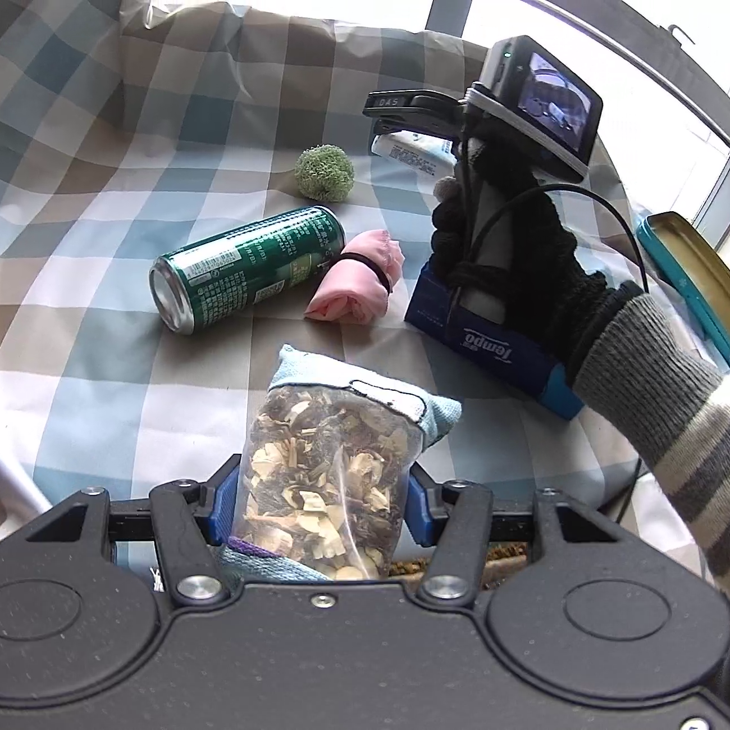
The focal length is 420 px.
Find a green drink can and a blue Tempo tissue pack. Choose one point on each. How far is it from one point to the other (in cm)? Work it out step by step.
Green drink can: pixel (248, 270), depth ~ 26.2 cm
Blue Tempo tissue pack: pixel (489, 343), depth ~ 28.9 cm
Offset in the image plane ~ 17.5 cm
Depth offset = 28.9 - 26.2 = 2.7 cm
Distance = sqrt(offset in the image plane**2 + depth offset**2) = sqrt(17.5**2 + 2.7**2) = 17.7 cm
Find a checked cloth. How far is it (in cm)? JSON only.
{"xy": [40, 225], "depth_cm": 33.2}
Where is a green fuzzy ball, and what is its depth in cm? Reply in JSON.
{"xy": [324, 172], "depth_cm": 38.3}
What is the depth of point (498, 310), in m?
0.233
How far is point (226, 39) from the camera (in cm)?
40.0
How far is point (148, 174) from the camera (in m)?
0.419
